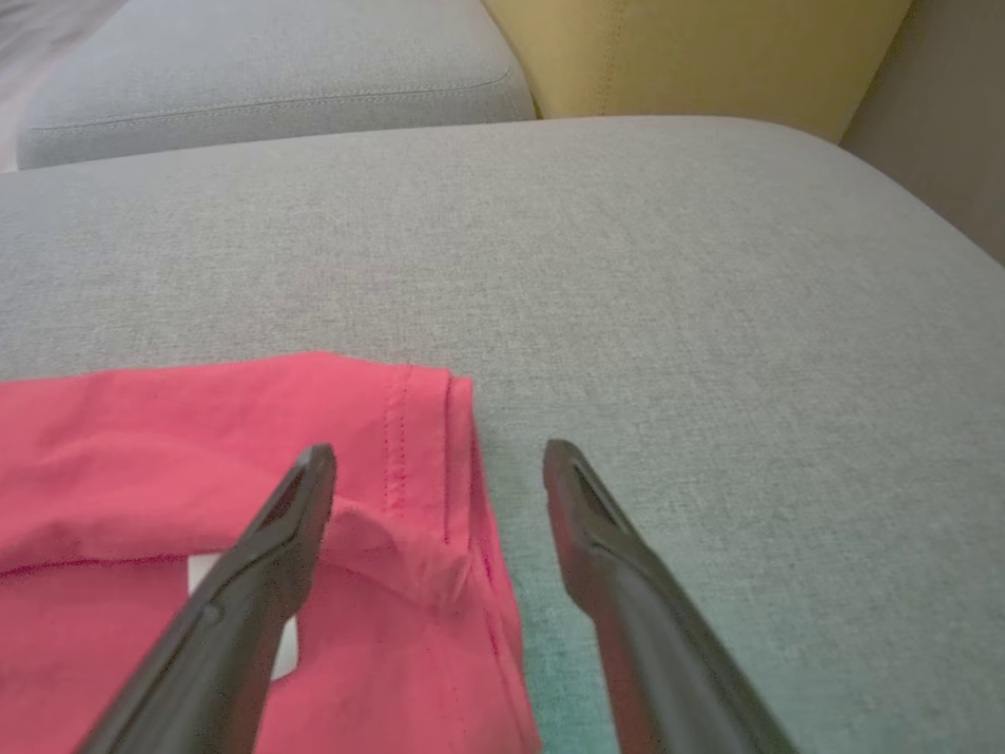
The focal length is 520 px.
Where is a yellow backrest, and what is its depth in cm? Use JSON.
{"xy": [755, 56], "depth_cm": 45.6}
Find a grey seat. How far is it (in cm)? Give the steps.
Position in the image: (212, 70)
Opposite edges: (46, 84), (503, 40)
Apparent size = √((503 - 46)² + (84 - 40)²) = 459 px
Actual size ≈ 49.4 cm
Depth = focal length · actual size / apparent size = 520 · 49.4 / 459 = 56.0 cm
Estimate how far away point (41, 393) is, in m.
0.171
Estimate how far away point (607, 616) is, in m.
0.075
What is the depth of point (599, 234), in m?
0.252
